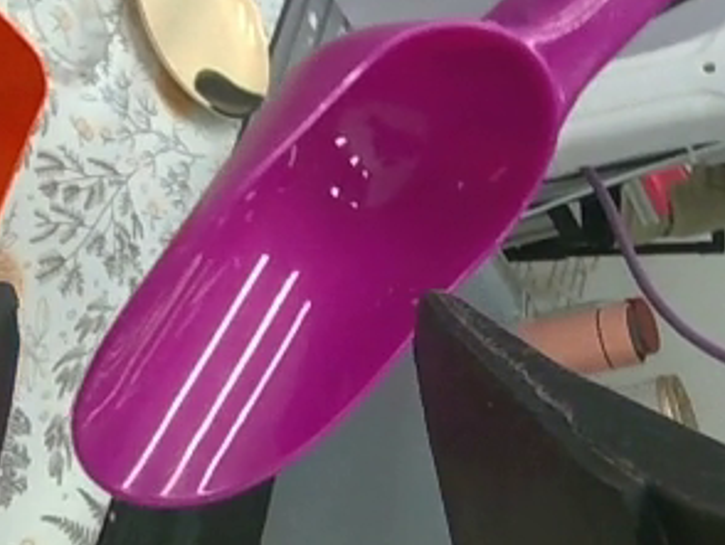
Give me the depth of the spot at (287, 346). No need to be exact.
approx. 8 in
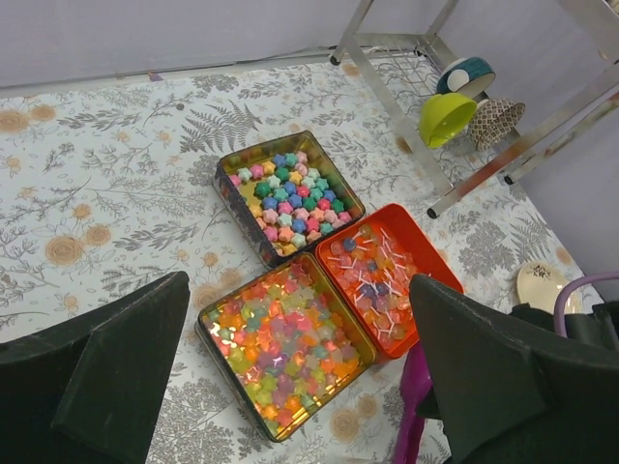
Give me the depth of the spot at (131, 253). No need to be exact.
approx. 19 in
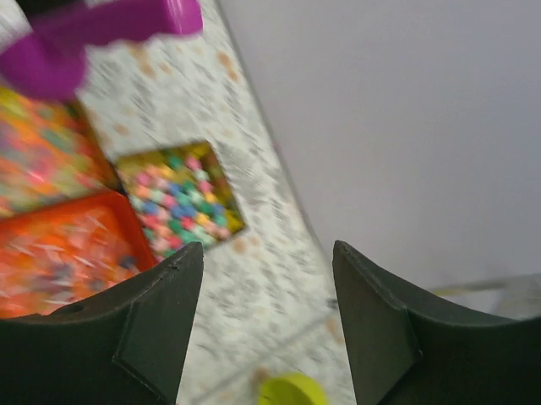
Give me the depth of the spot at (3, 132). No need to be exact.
approx. 16 in
